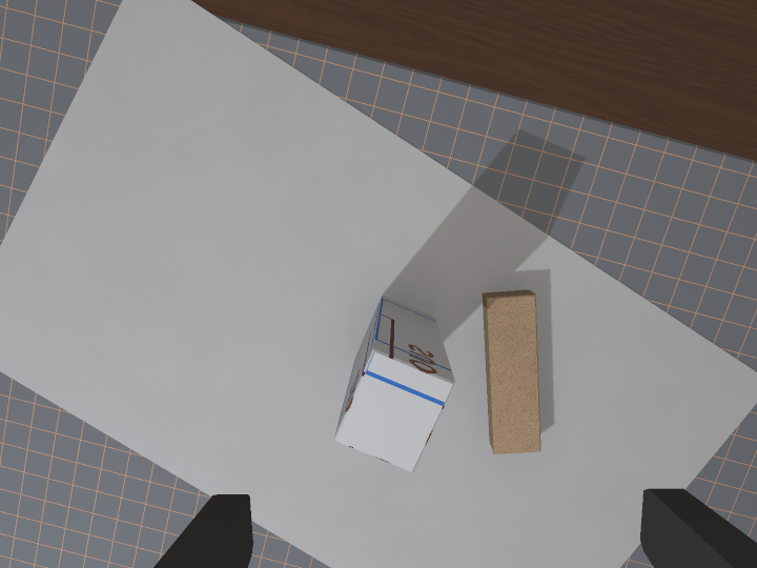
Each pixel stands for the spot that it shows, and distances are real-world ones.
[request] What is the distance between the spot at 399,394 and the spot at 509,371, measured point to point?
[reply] Around 11.9 centimeters
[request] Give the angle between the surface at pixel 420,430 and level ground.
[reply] Around 0°
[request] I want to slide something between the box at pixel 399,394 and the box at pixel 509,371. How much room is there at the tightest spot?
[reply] Around 2.9 centimeters
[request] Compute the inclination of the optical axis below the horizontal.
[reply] Around 80°
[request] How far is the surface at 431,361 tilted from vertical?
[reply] Around 0°
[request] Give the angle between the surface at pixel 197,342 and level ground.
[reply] Around 0°
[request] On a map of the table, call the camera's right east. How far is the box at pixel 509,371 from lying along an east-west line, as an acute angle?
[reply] Around 85°
